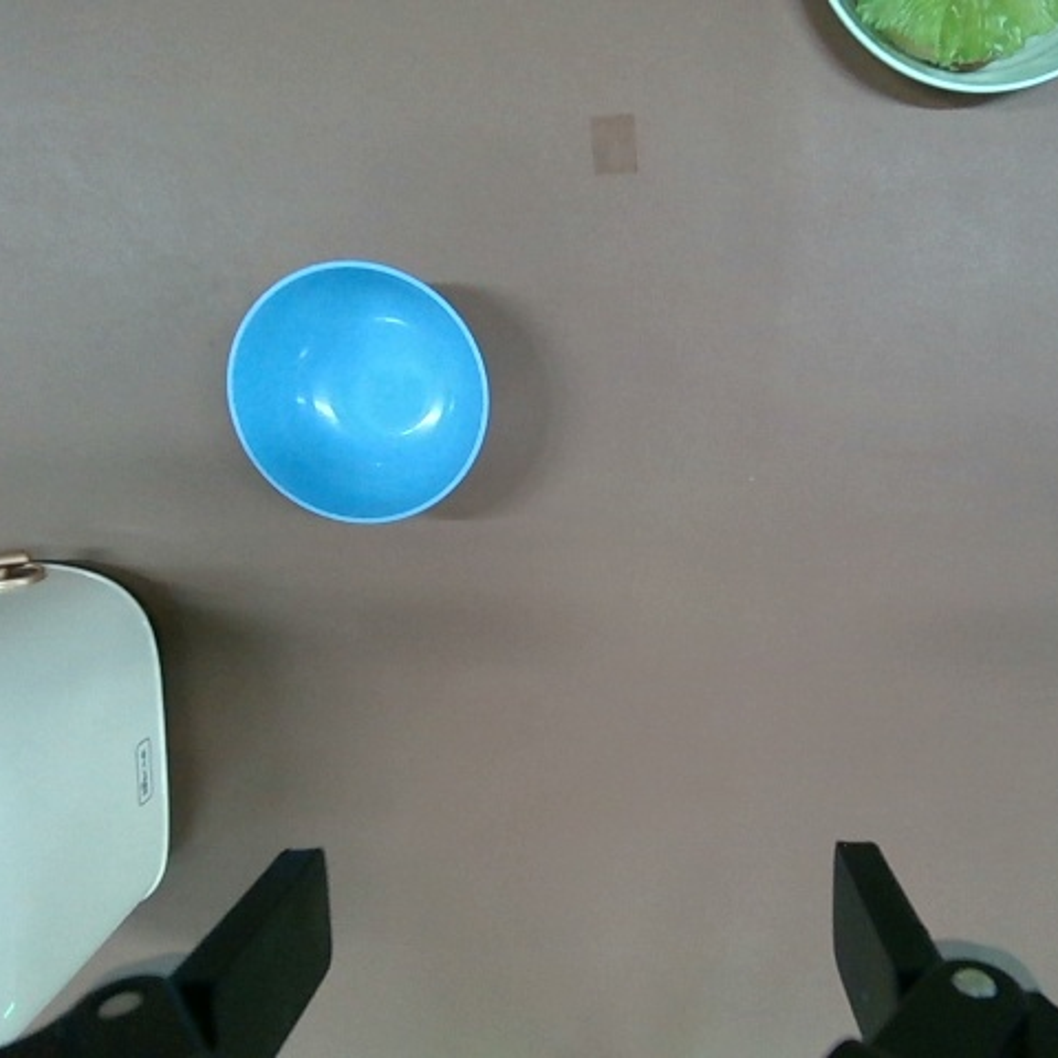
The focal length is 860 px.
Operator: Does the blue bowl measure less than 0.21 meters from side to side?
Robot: Yes.
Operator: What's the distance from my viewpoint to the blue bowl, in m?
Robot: 0.483 meters.
